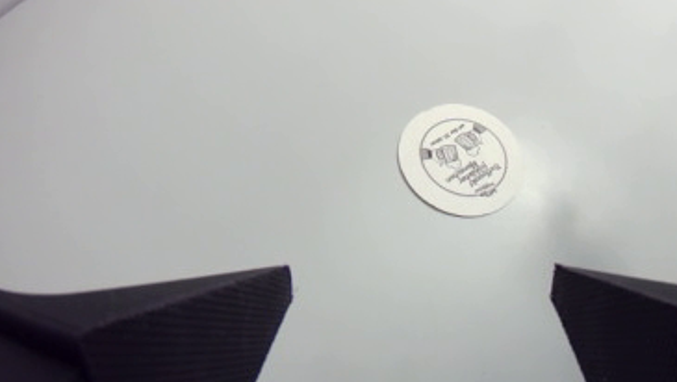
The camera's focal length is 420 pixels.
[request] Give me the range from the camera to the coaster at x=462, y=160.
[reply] roughly 12.4 inches
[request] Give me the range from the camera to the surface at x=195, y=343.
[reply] roughly 2.9 inches
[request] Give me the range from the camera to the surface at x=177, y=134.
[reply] roughly 13.1 inches
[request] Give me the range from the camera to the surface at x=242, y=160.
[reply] roughly 12.6 inches
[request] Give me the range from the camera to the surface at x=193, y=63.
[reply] roughly 14.5 inches
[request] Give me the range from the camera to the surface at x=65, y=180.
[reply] roughly 12.5 inches
